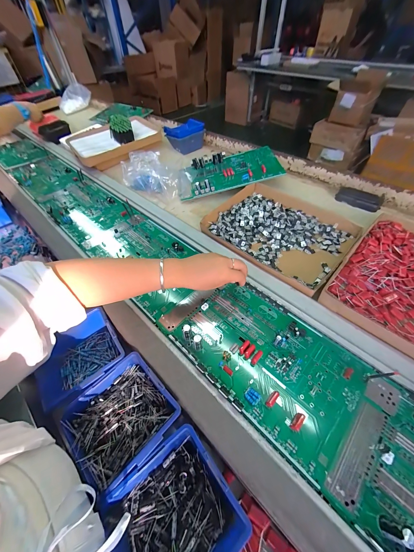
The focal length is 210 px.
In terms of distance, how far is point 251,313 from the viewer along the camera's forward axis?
1.282 feet

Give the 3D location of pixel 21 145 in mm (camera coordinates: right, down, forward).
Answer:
(-911, -643, 1040)

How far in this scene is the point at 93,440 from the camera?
0.28 m

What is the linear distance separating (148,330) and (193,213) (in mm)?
380

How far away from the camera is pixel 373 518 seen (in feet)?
0.74

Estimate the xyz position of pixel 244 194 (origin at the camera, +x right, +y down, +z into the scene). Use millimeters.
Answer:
(109, -233, 607)

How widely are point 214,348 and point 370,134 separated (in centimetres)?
263.7

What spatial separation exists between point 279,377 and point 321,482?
0.384 feet

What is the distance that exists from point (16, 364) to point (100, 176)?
2.310 feet

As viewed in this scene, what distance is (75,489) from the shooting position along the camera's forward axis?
0.21 m

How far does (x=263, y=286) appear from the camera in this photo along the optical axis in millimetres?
416

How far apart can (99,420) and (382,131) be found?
279.1 centimetres

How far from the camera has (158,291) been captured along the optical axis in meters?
0.42

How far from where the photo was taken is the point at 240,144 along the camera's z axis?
783 millimetres

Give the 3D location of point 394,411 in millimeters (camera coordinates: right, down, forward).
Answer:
(257, 186, 290)

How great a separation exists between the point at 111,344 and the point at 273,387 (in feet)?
0.96

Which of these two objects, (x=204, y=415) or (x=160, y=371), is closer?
(x=204, y=415)

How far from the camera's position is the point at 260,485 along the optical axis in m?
0.24

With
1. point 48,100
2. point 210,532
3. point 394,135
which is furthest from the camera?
point 394,135

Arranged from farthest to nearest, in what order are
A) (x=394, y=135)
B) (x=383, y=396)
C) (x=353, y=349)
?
(x=394, y=135), (x=353, y=349), (x=383, y=396)

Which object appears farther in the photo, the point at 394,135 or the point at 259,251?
the point at 394,135

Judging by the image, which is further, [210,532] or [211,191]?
[211,191]

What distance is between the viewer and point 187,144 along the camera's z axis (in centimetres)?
84.0
